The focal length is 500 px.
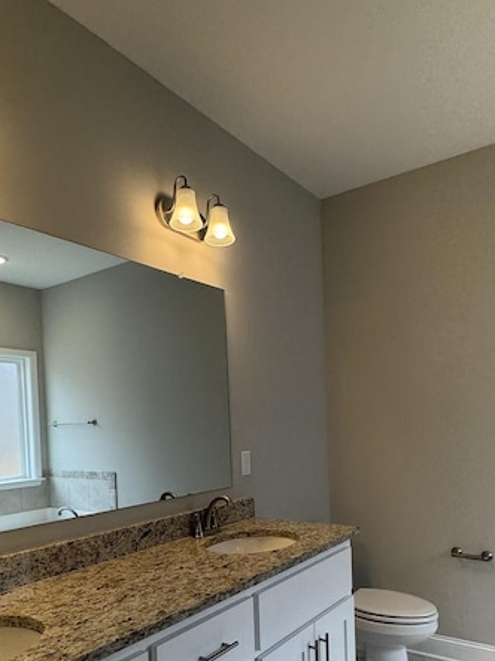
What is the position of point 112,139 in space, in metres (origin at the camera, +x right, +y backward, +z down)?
(-0.45, -1.86, -0.60)

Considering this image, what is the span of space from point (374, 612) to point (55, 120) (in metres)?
2.24

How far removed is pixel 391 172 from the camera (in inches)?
112

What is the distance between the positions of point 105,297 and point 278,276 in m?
1.11

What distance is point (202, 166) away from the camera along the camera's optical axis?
2240 millimetres

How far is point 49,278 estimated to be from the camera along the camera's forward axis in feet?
5.16

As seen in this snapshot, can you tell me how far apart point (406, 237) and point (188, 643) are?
2318mm

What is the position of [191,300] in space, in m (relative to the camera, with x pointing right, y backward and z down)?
(-0.23, -2.07, -0.09)

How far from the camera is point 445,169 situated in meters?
2.73

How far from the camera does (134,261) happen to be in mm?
1849

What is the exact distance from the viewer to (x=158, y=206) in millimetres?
1995

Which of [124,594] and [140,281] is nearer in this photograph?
[124,594]

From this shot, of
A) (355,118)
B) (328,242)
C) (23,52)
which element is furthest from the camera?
(328,242)

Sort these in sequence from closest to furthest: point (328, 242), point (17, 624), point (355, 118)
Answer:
1. point (17, 624)
2. point (355, 118)
3. point (328, 242)

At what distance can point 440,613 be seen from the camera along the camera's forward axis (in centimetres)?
236

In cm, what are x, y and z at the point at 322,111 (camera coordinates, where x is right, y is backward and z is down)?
(31, -231, -85)

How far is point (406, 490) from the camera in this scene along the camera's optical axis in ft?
8.41

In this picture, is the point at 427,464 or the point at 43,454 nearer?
the point at 43,454

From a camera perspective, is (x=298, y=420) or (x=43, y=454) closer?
(x=43, y=454)

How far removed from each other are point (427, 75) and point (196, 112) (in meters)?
0.89

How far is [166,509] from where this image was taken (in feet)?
5.88

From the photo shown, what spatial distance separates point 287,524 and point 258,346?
839 mm

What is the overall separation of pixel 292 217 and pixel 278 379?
89 cm
